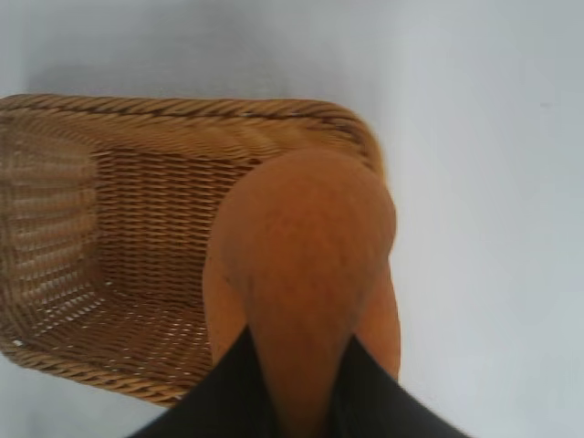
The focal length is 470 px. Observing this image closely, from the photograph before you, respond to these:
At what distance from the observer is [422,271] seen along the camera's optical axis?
31.7 centimetres

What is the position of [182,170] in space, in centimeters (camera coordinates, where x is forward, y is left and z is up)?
(35.8, 9.1, 3.4)

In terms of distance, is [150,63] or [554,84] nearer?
[554,84]

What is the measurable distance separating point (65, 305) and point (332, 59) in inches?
11.00

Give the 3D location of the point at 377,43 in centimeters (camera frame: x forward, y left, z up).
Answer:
(31.2, -5.1, 11.5)

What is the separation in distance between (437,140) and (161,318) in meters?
0.24

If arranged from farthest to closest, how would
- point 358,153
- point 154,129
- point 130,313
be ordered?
point 130,313, point 154,129, point 358,153

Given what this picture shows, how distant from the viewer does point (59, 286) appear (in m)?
0.37

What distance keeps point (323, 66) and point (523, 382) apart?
9.79 inches

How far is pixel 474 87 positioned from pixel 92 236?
0.31 metres

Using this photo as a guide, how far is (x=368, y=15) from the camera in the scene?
313 millimetres

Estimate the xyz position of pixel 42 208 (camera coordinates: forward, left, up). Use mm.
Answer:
(352, 196, 5)

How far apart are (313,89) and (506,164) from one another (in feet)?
0.45

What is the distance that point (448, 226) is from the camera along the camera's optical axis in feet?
1.02

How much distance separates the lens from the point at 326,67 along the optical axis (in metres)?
0.32

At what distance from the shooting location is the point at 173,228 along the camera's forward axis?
365mm

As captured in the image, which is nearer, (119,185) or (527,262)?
(527,262)

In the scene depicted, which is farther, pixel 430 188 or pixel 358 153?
pixel 430 188

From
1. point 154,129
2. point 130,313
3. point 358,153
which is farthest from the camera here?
point 130,313

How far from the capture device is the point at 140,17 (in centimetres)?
36.0

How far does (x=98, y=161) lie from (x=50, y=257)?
0.08m

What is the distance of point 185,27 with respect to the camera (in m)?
0.35

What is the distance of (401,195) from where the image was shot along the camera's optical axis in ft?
1.03
